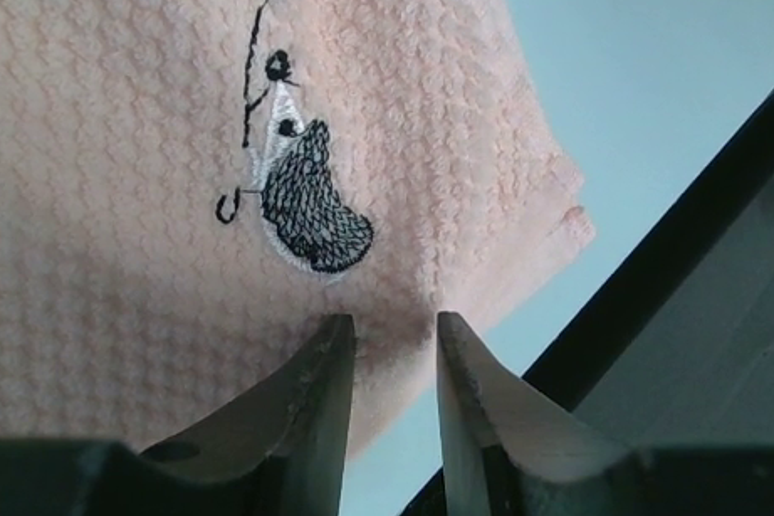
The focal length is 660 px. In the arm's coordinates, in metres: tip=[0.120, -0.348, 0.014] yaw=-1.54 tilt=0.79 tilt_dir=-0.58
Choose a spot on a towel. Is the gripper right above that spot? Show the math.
Towel: pixel (195, 100)
Going straight down, the gripper lands at: (370, 316)
Gap right in the image ≈ -0.035 m
Gap up in the image ≈ 0.050 m
Image right, in the arm's axes = (cos(yaw), sin(yaw)) = (cos(-1.54), sin(-1.54)) = (0.031, -1.000)
Image up, in the arm's axes = (-sin(yaw), cos(yaw)) = (1.000, 0.031)
Move = gap right · image right + gap up · image up = -0.035 · (0.031, -1.000) + 0.050 · (1.000, 0.031) = (0.049, 0.037) m
Goal = tip + move = (0.120, -0.348) + (0.049, 0.037) = (0.169, -0.311) m
Length of the move = √(0.049² + 0.037²) = 0.061 m
Lined up (within 0.02 m)? 0.061 ≥ 0.02, so no
